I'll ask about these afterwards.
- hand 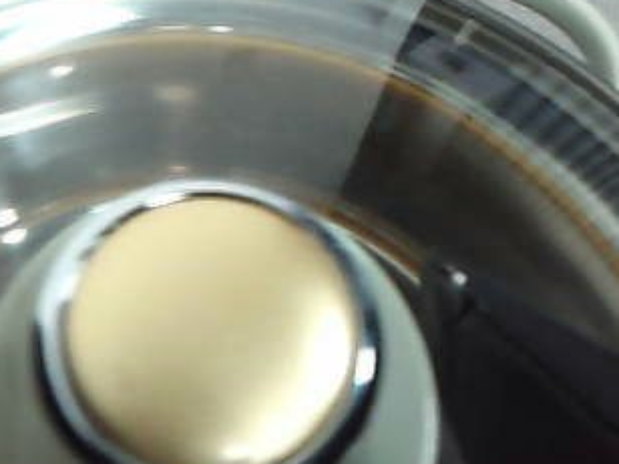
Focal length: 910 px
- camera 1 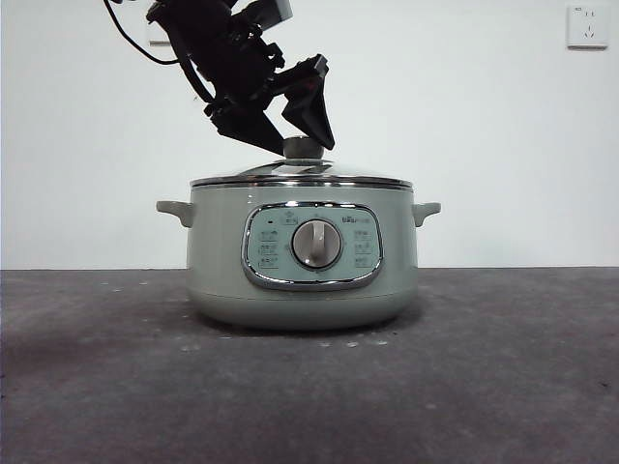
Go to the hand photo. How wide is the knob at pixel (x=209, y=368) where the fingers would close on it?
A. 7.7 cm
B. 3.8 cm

B.

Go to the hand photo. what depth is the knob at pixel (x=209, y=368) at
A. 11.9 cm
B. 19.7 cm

A.

